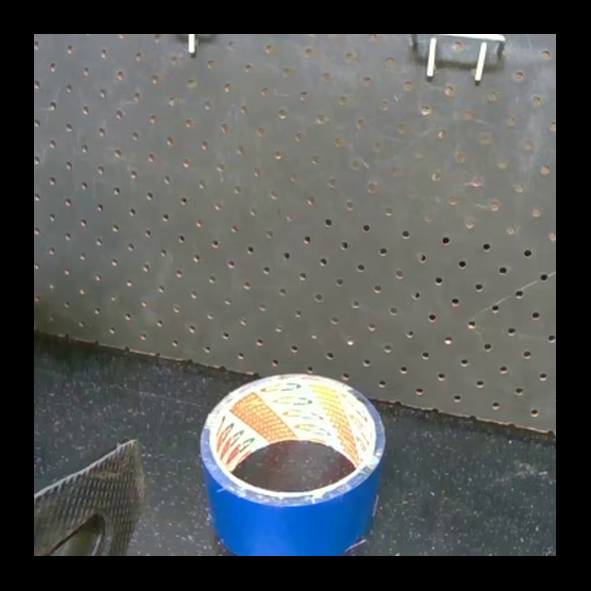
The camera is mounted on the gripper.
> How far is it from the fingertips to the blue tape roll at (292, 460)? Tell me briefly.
The blue tape roll at (292, 460) sits 20.1 cm from the gripper's fingertips.
